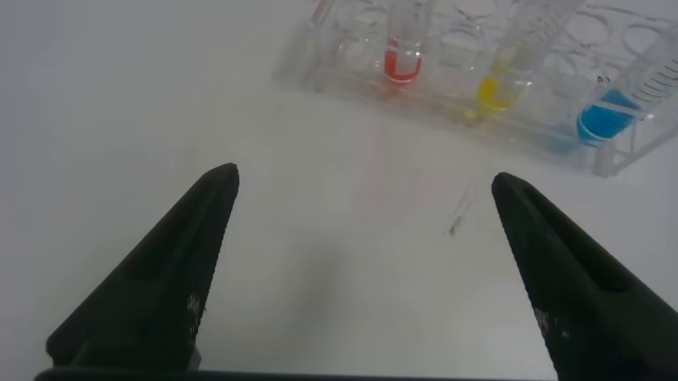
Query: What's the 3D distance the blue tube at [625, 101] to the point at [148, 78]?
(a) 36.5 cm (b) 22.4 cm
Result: (a) 36.5 cm
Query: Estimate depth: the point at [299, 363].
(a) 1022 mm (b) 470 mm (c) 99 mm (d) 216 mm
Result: (d) 216 mm
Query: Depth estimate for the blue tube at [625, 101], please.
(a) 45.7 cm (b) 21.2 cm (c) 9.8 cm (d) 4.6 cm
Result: (b) 21.2 cm
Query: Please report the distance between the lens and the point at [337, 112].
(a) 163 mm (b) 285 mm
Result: (b) 285 mm
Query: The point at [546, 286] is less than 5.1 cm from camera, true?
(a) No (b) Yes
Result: (a) No
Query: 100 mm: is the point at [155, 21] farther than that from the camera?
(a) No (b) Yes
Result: (b) Yes
